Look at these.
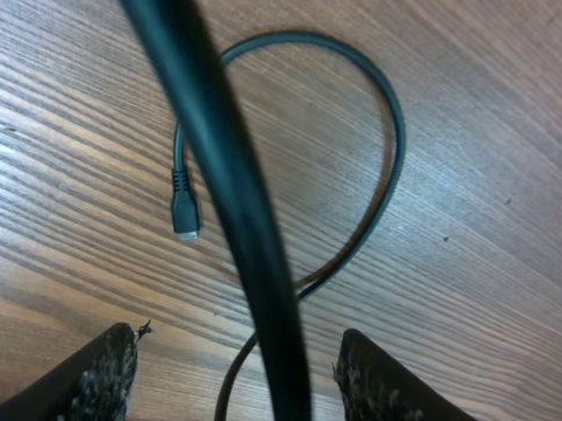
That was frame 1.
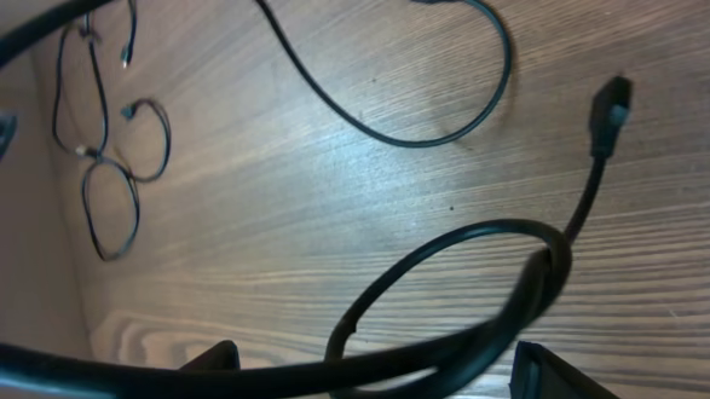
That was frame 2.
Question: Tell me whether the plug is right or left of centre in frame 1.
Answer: left

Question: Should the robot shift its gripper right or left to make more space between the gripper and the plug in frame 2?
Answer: left

